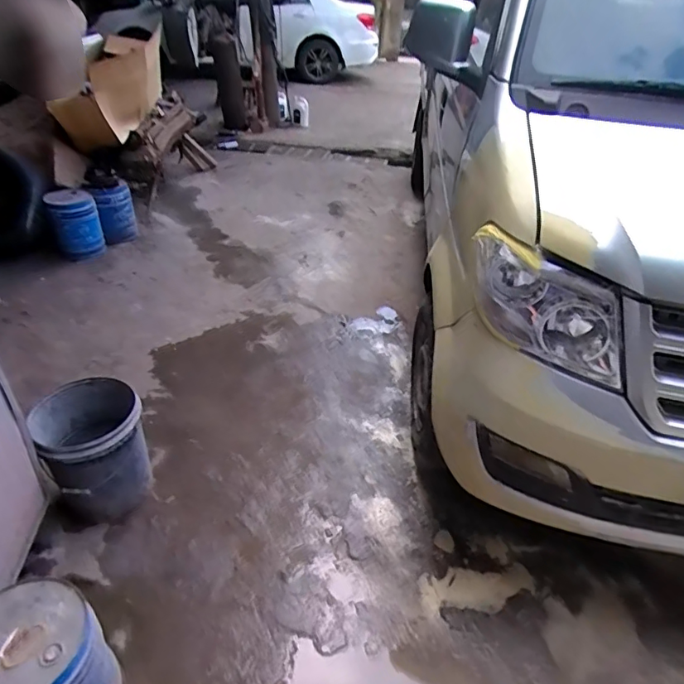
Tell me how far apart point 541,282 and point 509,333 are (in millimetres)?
132

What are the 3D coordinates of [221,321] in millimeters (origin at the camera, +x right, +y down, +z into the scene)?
(-658, -111, 2736)

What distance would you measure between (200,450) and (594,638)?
1.478 metres

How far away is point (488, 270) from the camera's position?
111.3cm

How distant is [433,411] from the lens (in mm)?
1602

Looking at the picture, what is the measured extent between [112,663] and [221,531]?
52.9cm

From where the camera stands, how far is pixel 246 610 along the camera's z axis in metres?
1.502

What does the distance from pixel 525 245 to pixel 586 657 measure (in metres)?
1.161

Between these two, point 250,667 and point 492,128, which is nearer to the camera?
point 492,128

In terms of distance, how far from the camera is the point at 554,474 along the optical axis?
4.038ft

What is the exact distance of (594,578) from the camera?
1.641 meters

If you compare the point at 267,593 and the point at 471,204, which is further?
the point at 267,593

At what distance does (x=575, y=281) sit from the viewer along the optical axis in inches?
40.69

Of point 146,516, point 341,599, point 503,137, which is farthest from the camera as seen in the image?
point 146,516

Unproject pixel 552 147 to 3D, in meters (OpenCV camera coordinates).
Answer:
(0.485, -0.447, 1.152)

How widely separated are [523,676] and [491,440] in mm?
656

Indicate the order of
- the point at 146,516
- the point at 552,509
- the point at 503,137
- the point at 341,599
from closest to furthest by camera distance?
the point at 503,137 → the point at 552,509 → the point at 341,599 → the point at 146,516

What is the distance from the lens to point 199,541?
66.00 inches

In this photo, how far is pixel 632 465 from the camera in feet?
3.667

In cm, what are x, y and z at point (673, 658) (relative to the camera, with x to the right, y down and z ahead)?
(94.6, 90.3, 142.8)

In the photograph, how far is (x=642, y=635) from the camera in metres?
1.472

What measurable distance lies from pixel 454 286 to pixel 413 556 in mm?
903

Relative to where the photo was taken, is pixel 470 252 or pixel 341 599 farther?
pixel 341 599
